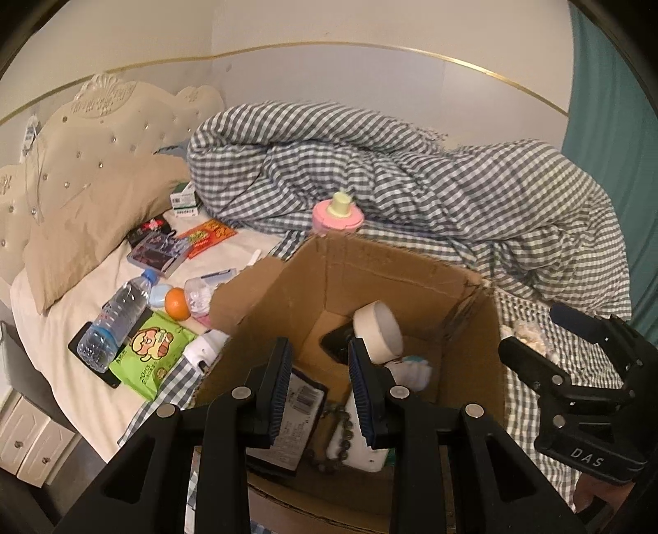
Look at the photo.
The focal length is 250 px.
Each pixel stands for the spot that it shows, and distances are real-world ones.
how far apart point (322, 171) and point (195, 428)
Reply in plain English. approx 0.492 metres
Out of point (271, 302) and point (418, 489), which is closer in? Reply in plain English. The closer one is point (418, 489).
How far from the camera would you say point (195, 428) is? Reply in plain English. Looks like 0.067 metres.
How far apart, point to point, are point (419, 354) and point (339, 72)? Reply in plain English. Around 1.323 metres.
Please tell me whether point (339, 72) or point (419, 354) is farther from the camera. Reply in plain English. That would be point (339, 72).
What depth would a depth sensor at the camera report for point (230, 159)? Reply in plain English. 0.448 metres.
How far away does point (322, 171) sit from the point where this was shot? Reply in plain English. 0.475 metres or so.
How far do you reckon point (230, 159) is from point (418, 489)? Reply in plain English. It's about 0.543 metres.
